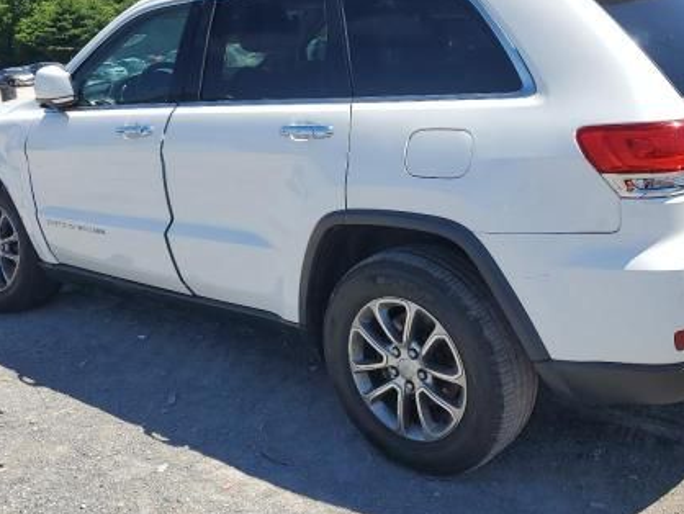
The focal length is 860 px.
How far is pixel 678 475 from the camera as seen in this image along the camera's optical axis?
314cm

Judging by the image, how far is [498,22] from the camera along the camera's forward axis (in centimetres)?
289

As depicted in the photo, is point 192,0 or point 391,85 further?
point 192,0

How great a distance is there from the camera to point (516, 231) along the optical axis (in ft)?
9.09

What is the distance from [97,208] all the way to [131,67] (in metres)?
0.73

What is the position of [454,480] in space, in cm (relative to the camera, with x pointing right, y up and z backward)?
(42, -83, -324)

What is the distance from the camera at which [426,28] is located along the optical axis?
3122 millimetres

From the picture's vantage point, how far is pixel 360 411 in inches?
134

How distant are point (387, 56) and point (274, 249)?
0.92 m

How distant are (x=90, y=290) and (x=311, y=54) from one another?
2.90 metres

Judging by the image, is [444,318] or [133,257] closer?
[444,318]

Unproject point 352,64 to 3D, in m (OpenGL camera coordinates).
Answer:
(0.04, 0.75, -3.32)

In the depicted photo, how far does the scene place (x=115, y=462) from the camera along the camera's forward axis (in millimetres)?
3599

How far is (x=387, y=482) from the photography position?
130 inches

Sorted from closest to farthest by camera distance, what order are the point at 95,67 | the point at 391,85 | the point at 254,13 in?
the point at 391,85 < the point at 254,13 < the point at 95,67

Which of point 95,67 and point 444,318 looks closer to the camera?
point 444,318

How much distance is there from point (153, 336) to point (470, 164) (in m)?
2.66

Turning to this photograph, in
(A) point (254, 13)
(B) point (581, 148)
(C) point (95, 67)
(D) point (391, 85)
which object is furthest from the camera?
(C) point (95, 67)

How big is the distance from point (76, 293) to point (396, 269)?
325 centimetres

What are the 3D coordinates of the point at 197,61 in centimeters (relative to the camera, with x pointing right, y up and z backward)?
(-67, 90, -396)

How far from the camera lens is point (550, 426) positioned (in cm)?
356

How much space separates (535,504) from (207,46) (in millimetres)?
2424

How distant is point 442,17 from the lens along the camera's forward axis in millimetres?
3067
